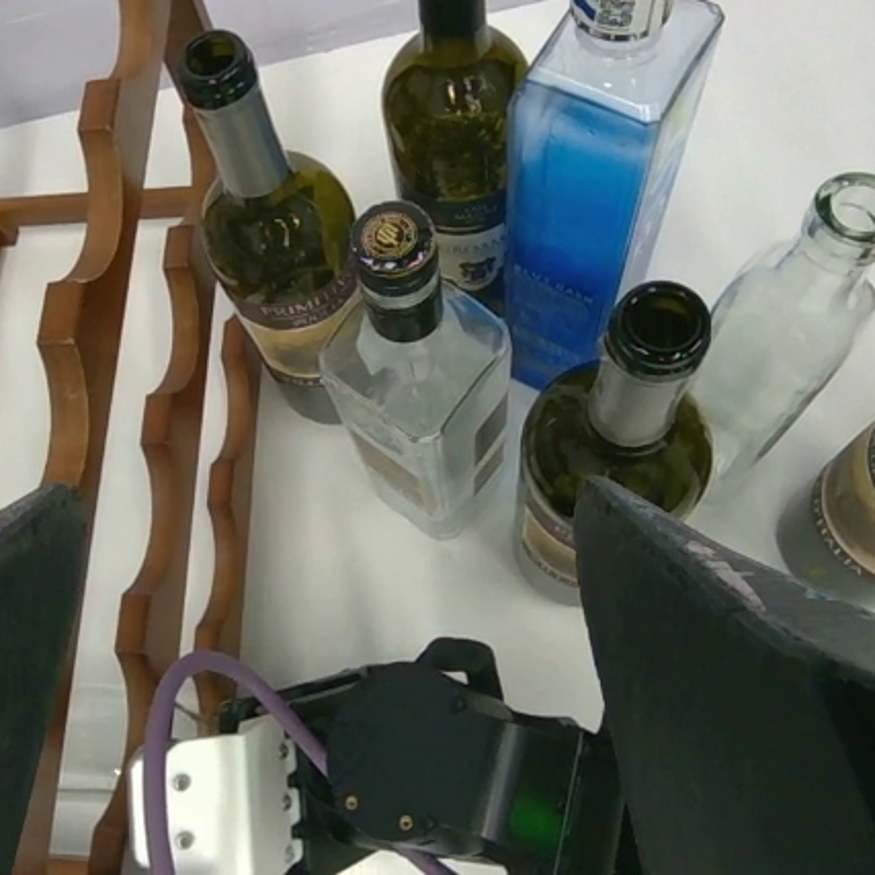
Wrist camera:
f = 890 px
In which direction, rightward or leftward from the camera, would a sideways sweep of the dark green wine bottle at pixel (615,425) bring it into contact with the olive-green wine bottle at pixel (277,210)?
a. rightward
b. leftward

b. leftward

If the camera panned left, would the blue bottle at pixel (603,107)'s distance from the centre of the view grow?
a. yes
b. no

a. yes

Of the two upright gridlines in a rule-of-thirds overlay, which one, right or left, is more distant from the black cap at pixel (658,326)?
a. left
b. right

a. left

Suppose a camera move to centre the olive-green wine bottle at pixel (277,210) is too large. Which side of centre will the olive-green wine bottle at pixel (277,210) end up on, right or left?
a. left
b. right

b. right

